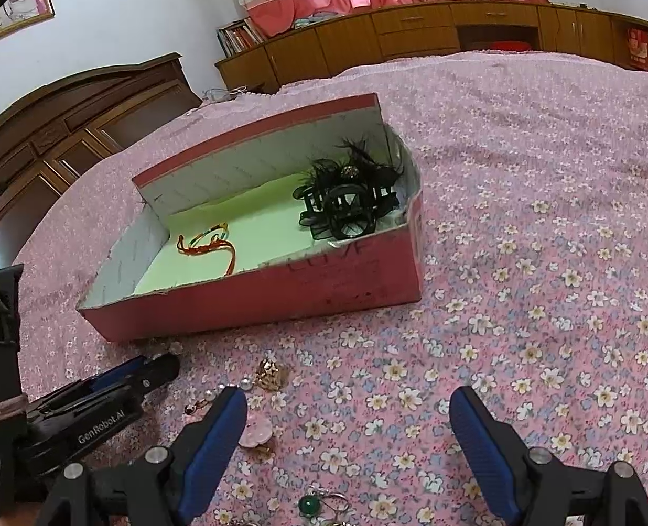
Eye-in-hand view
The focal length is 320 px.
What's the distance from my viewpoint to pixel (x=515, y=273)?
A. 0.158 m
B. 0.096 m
A
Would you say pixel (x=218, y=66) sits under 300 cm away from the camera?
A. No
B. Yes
B
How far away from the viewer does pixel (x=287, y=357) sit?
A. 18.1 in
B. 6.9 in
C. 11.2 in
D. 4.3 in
B
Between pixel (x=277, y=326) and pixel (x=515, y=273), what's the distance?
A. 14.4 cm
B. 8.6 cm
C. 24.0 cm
A
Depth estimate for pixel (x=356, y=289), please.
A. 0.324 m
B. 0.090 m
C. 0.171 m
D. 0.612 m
C
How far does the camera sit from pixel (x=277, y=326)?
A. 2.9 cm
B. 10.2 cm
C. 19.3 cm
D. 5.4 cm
C
